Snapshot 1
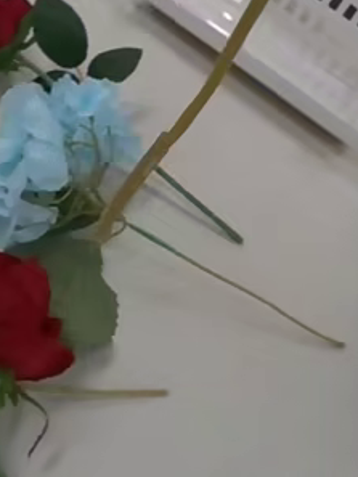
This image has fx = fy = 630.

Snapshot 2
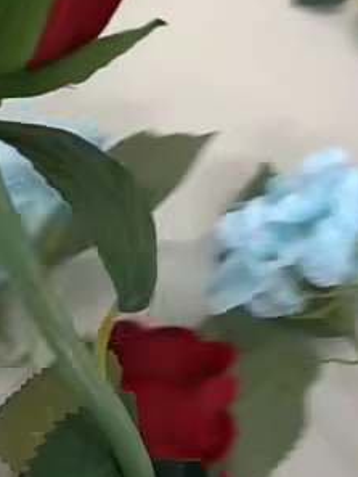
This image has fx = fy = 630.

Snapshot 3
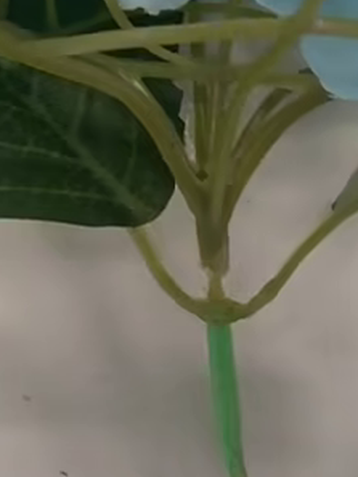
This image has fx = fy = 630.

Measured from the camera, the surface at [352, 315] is 125 mm away.
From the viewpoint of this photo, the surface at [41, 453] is 132 mm away.
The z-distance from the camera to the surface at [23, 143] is 91 mm.
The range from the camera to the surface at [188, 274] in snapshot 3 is 121 mm.
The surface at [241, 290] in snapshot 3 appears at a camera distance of 123 mm.
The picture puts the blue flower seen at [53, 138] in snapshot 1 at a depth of 380 mm.
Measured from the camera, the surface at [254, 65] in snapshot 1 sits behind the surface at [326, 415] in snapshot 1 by 248 mm.
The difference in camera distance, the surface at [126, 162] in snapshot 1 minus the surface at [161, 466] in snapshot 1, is 152 mm.
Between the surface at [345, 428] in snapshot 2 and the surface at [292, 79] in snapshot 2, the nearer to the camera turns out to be the surface at [345, 428] in snapshot 2.
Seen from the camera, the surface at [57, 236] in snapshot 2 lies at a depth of 295 mm.
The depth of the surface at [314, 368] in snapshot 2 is 388 mm.
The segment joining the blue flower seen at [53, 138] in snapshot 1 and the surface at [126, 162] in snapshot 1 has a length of 143 mm.
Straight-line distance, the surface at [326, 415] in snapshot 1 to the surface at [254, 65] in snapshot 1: 402 mm.
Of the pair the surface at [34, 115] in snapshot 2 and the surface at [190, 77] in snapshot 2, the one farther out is the surface at [190, 77] in snapshot 2.
